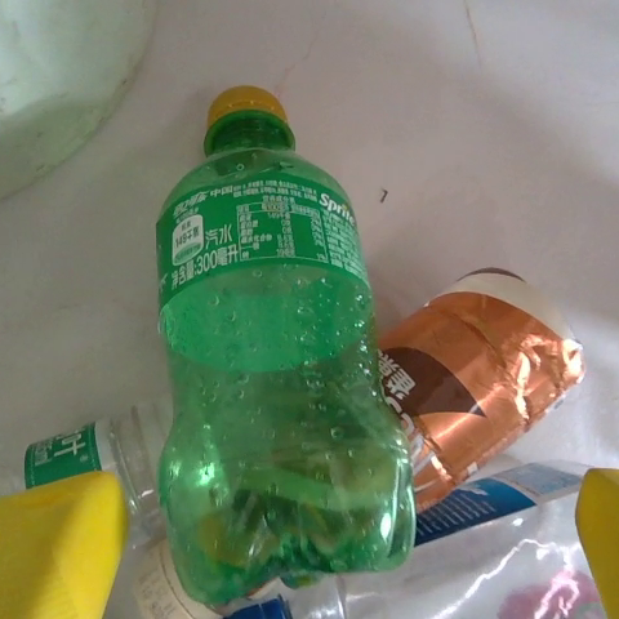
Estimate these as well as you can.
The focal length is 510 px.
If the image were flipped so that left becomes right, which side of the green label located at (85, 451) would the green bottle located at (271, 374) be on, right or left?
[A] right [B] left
[B] left
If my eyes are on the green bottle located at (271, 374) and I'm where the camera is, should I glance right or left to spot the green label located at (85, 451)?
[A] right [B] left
[B] left
